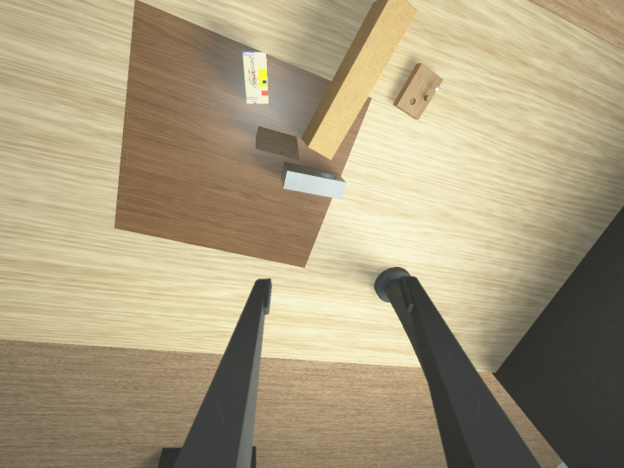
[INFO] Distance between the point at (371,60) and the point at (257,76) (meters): 0.159 metres
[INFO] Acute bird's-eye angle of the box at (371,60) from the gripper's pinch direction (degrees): 59°
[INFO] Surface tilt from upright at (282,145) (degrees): 14°
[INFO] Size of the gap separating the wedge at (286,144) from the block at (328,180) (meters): 0.026 metres
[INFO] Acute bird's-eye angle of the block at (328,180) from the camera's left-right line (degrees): 14°
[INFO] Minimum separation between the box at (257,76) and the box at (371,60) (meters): 0.077 metres
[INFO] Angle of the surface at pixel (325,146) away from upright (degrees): 90°
